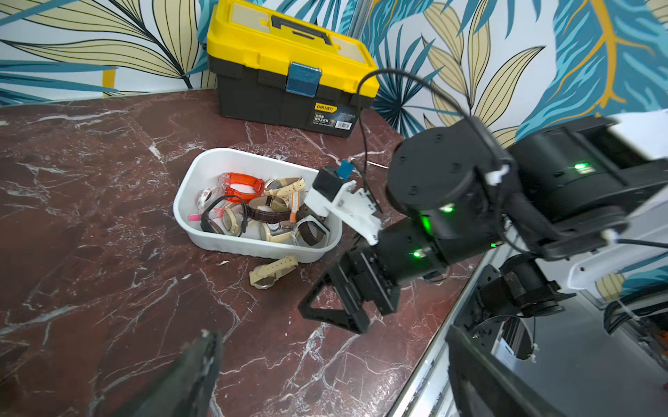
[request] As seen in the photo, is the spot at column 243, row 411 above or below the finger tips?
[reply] Below.
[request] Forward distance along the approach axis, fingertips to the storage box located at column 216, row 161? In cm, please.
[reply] 32.6 centimeters.
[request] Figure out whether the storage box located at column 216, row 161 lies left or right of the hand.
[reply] Left.
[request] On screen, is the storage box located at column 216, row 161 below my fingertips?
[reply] No.
